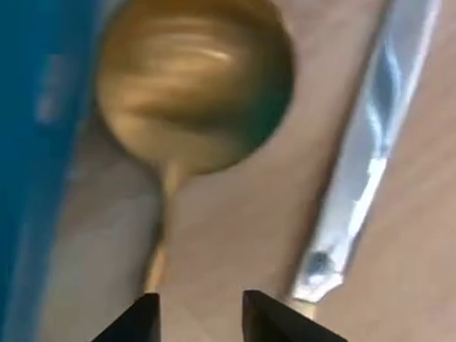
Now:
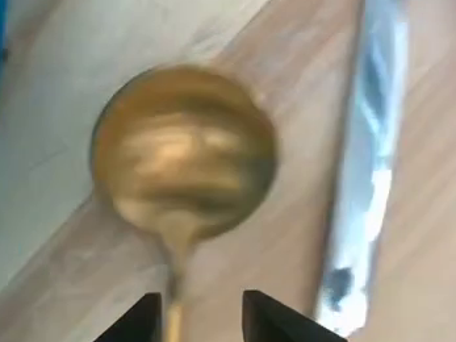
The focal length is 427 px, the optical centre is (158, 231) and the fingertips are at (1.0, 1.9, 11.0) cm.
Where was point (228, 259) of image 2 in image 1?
[220, 200]
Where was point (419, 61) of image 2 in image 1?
[452, 17]
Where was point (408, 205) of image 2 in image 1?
[408, 170]
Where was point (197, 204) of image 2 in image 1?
[197, 134]
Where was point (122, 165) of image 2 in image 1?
[127, 75]
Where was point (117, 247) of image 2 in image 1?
[108, 169]
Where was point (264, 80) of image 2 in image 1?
[294, 9]
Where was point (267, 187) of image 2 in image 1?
[272, 128]
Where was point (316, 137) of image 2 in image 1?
[332, 86]
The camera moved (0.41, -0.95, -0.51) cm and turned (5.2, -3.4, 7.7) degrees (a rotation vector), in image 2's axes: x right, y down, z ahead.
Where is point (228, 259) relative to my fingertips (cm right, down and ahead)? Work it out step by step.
Same point in image 1: (220, 200)
Lens distortion: small
With the camera's turn undone = (220, 200) rotated by (-5.2, 3.4, -7.7) degrees = (244, 229)
Disparity in y = 229 - 259 = -30 px
Pixels from centre = 229 - 231 = -2 px
Depth = (focal length · move down - pixels from centre · move ahead) / disparity = (427 · (-0.95) - (-2) · (-0.51)) / (-30) = (-405.65 - 1.02) / (-30) = -406.67 / (-30) = 13.6 cm
Right of the camera = (x - centre x) · depth / focal length = (228 - 158) · 13.6 / 427 = 2.2 cm
Down from the camera = (y - centre y) · depth / focal length = (259 - 231) · 13.6 / 427 = 0.9 cm
From the fingertips = (right, down, depth) - fingertips = (2.2, 0.9, 13.6) - (1.0, 1.9, 11.0) = (1.2, -1.0, 2.6) cm
Is that point where the fingertips would close? no
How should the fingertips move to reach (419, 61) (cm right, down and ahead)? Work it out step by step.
Same point in image 1: (452, 17)
Lens distortion: small
With the camera's turn undone = (452, 17) rotated by (-5.2, 3.4, -7.7) degrees = (447, 18)
Disparity in y = 18 - 61 = -43 px
Pixels from centre = 18 - 231 = -213 px
Depth = (focal length · move down - pixels from centre · move ahead) / disparity = (427 · (-0.95) - (-213) · (-0.51)) / (-43) = (-405.65 - 108.63) / (-43) = -514.28 / (-43) = 12.0 cm
Right of the camera = (x - centre x) · depth / focal length = (419 - 158) · 12.0 / 427 = 7.3 cm
Down from the camera = (y - centre y) · depth / focal length = (61 - 231) · 12.0 / 427 = -4.8 cm
From the fingertips = (right, down, depth) - fingertips = (7.3, -4.8, 12.0) - (1.0, 1.9, 11.0) = (6.3, -6.7, 1.0) cm
Is that point where the fingertips would close? no
